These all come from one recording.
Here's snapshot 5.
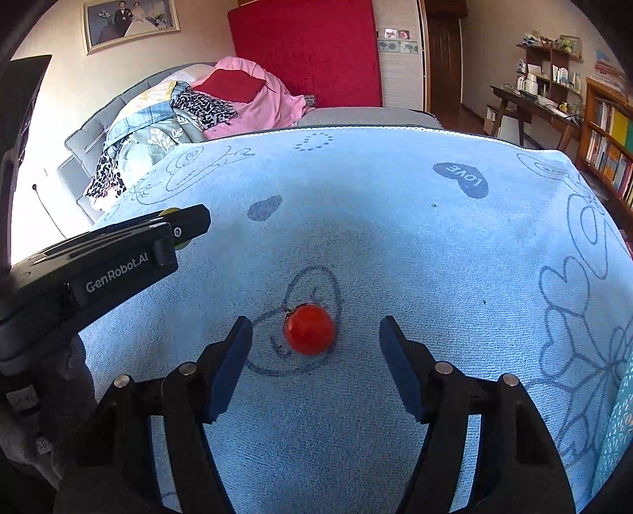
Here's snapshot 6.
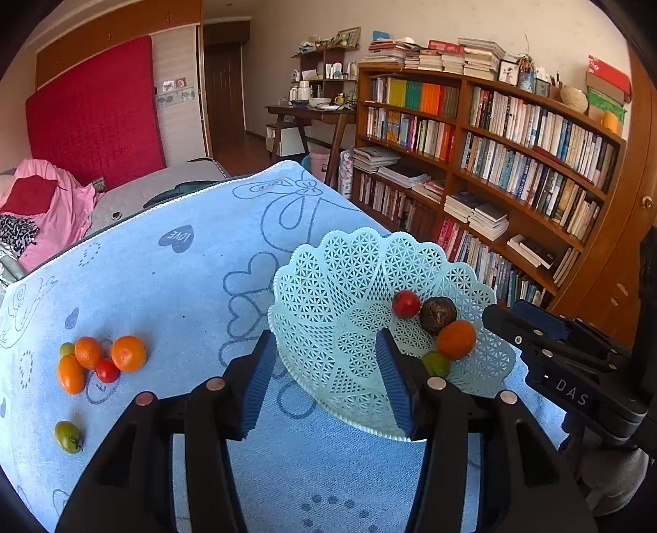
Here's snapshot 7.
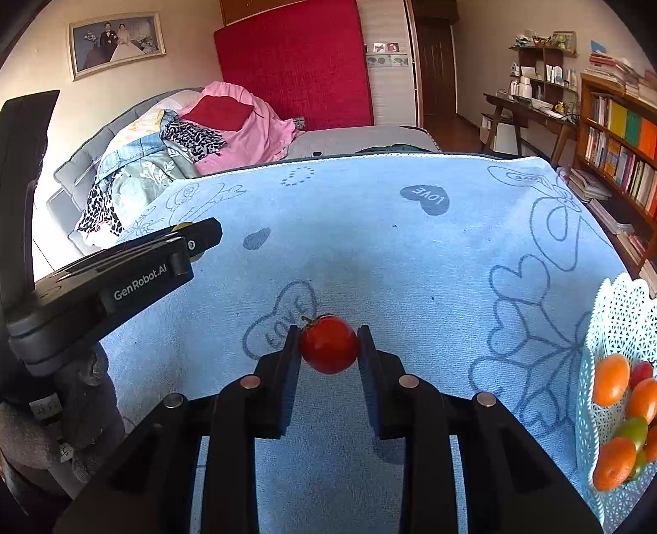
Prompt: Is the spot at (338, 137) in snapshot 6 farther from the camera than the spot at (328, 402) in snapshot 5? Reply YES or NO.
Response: YES

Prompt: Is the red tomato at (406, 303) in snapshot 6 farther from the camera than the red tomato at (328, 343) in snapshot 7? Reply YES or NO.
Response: YES

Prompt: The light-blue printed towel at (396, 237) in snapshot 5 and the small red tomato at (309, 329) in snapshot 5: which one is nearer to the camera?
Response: The small red tomato

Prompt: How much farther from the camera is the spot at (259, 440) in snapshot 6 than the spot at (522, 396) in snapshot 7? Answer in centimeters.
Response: 3.9 cm

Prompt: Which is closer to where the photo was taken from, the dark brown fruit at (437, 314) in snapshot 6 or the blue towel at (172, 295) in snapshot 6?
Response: The dark brown fruit

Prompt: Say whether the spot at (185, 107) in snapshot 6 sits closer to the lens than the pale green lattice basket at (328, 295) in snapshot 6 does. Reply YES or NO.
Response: NO

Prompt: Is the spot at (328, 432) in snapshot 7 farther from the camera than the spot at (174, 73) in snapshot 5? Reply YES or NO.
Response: NO

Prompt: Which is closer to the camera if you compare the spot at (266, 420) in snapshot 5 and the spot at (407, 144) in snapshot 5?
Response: The spot at (266, 420) in snapshot 5

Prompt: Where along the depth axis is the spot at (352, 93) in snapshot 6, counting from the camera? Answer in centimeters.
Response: About 177.5 cm

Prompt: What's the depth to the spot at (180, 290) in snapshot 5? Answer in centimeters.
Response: About 17.2 cm

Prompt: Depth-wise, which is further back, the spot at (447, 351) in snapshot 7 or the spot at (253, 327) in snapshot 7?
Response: The spot at (253, 327) in snapshot 7

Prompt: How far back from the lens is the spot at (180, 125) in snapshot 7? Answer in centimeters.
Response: About 110.7 cm

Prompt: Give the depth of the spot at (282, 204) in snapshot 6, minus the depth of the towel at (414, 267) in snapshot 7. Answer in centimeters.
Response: 17.8 cm

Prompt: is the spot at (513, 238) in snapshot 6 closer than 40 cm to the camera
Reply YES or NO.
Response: NO

